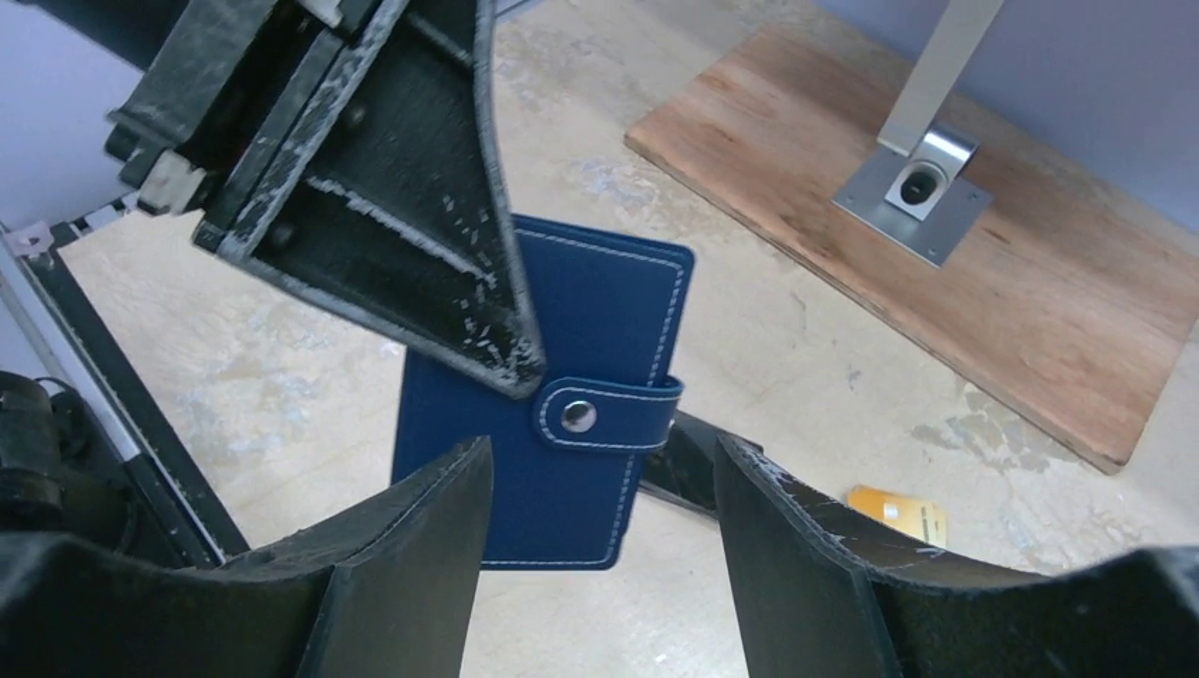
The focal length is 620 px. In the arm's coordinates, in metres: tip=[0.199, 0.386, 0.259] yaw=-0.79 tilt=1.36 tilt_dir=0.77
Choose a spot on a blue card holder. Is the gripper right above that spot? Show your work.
Blue card holder: pixel (576, 437)
Where the gripper would land: (599, 515)
Offset right in the picture ≈ -0.008 m
Offset up in the picture ≈ 0.016 m
Picture right, in the arm's axes = (cos(yaw), sin(yaw)) = (cos(-0.79), sin(-0.79)) = (0.704, -0.710)
Picture up, in the arm's axes = (-sin(yaw), cos(yaw)) = (0.710, 0.704)
Move = offset right * picture right + offset up * picture up = -0.008 * (0.704, -0.710) + 0.016 * (0.710, 0.704) = (0.006, 0.017) m
Target = tip + move = (0.199, 0.386) + (0.006, 0.017) = (0.205, 0.403) m
Distance to move = sqrt(0.006^2 + 0.017^2) = 0.018 m
Lined up (within 0.02 m)? 0.018 < 0.02, so yes
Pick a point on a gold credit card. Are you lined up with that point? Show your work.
Gold credit card: pixel (909, 514)
Where the gripper would land: (599, 515)
Offset right in the picture ≈ 0.196 m
Offset up in the picture ≈ 0.053 m
Picture right, in the arm's axes = (cos(yaw), sin(yaw)) = (cos(-0.79), sin(-0.79)) = (0.704, -0.710)
Picture up, in the arm's axes = (-sin(yaw), cos(yaw)) = (0.710, 0.704)
Move = offset right * picture right + offset up * picture up = 0.196 * (0.704, -0.710) + 0.053 * (0.710, 0.704) = (0.176, -0.102) m
Target = tip + move = (0.199, 0.386) + (0.176, -0.102) = (0.375, 0.284) m
Distance to move = sqrt(0.176^2 + (-0.102)^2) = 0.203 m
Lined up (within 0.02 m)? 0.203 >= 0.02, so no
